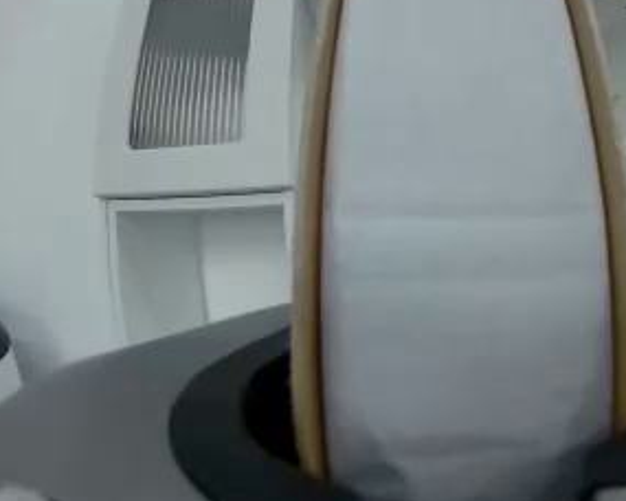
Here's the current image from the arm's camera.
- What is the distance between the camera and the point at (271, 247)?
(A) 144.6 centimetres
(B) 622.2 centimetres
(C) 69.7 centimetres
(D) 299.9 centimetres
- C
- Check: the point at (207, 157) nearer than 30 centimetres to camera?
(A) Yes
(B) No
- B
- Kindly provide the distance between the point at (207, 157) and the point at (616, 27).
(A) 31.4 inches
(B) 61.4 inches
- A
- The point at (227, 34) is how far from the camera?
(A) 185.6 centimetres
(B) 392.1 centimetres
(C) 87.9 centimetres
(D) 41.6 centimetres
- D
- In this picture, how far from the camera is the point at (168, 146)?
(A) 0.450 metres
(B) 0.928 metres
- A
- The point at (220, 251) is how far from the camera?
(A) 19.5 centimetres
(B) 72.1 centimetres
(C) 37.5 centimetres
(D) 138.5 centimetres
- B
